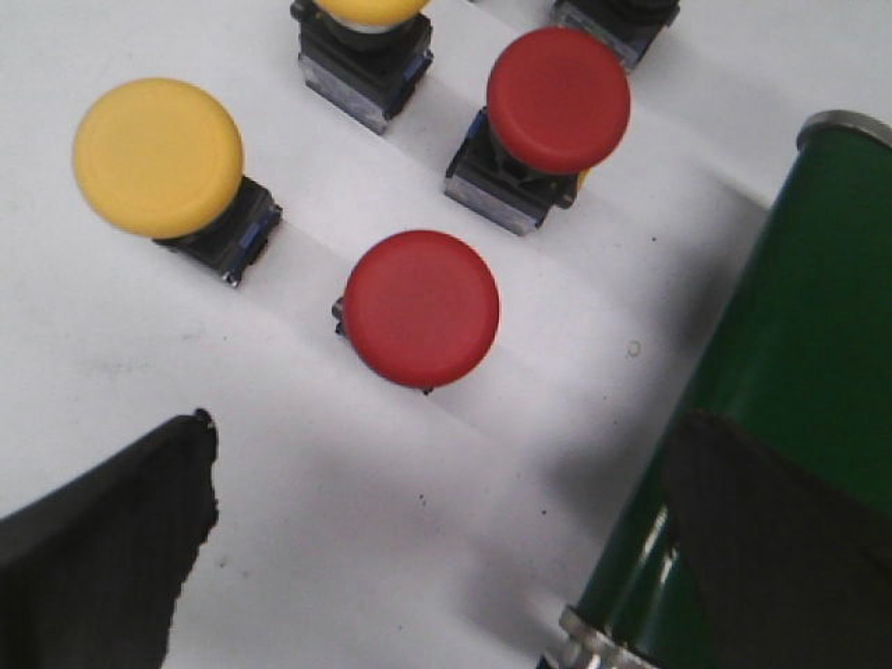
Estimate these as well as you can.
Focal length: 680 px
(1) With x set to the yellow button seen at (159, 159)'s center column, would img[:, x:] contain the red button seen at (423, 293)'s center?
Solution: yes
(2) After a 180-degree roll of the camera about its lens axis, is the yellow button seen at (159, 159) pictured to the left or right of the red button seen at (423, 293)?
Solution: right
